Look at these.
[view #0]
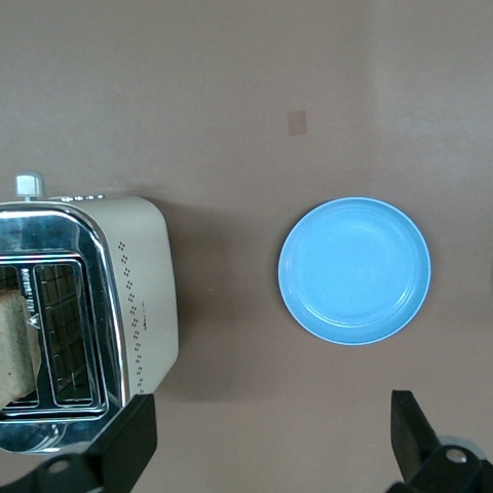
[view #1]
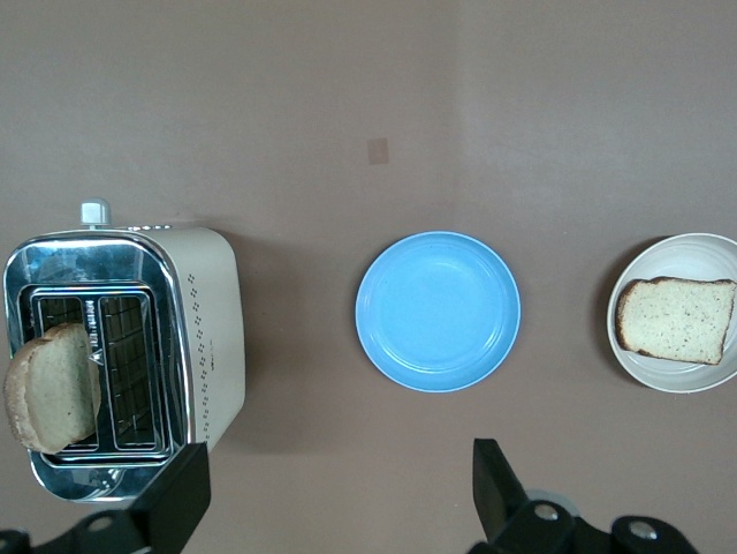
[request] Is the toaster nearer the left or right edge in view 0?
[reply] Left
